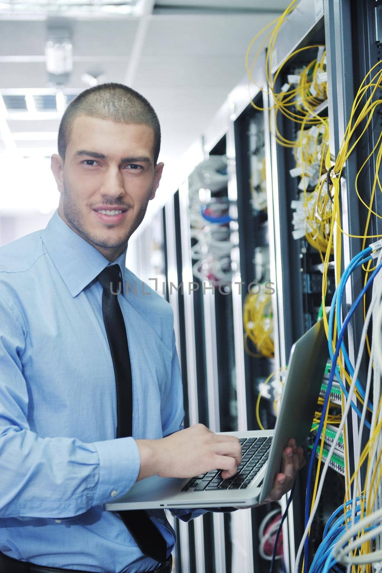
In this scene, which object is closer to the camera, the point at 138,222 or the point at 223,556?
the point at 138,222

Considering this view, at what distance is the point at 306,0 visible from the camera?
1.35 metres

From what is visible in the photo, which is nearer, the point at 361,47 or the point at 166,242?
the point at 361,47

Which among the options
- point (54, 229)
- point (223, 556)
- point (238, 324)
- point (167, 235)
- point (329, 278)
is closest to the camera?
point (54, 229)

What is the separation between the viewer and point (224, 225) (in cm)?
257

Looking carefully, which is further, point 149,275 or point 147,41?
point 149,275

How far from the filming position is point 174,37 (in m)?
2.57

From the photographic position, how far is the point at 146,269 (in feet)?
19.4

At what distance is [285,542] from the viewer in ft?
5.29

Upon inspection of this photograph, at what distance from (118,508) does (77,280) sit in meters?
0.45

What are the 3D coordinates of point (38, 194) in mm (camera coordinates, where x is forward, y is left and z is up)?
(6473, 1835, 1105)

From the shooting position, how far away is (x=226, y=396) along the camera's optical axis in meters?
2.57

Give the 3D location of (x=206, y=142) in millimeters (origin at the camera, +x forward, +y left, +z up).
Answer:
(2475, -72, 661)

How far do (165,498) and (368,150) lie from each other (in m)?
0.78

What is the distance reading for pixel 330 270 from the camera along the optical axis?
155 cm

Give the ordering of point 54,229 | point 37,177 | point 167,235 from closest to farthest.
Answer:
point 54,229 → point 167,235 → point 37,177

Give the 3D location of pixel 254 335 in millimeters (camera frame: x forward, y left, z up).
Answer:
(2238, -264, -205)

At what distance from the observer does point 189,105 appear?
3.54 m

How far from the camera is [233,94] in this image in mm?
2018

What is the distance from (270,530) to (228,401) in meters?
0.65

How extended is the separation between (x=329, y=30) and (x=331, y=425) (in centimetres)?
98

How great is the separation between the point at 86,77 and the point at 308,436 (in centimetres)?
239

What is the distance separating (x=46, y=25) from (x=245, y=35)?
93cm
